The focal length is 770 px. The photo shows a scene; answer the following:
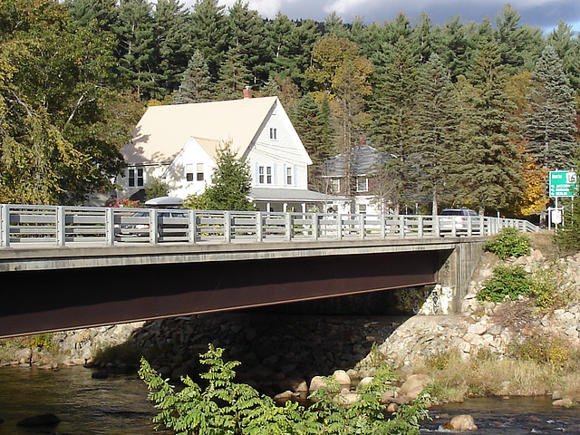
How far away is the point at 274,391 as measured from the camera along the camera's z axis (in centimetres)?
2873

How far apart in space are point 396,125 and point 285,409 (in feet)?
172

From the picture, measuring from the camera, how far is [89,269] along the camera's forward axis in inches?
706

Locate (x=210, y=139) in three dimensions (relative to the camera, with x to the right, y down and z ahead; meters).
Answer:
(-5.76, -5.70, 56.03)

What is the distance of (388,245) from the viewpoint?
29.2 metres

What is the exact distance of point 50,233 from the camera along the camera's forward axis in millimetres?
17391

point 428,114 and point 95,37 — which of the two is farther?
point 428,114

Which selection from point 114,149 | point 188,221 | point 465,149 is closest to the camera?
point 188,221

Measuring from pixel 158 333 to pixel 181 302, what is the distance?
16228 millimetres

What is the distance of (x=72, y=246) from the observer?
17719 mm

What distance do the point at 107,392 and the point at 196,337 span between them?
24.5 ft

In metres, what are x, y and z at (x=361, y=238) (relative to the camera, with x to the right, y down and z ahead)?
(2.67, 0.80, 28.97)

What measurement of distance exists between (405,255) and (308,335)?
18.4 feet

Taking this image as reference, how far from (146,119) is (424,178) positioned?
2295 centimetres

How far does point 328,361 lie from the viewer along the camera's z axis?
103 ft

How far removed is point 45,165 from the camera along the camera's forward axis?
99.8ft

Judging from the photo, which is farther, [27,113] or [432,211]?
[432,211]

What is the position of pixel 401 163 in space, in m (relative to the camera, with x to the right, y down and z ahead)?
(9.22, -4.44, 63.53)

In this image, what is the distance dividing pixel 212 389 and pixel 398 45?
198 feet

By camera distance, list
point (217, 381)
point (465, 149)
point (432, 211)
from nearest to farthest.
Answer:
point (217, 381), point (465, 149), point (432, 211)

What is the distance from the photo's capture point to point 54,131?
30.6m

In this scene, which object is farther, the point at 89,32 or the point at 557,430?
the point at 89,32

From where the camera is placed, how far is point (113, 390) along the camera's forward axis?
28.1 metres
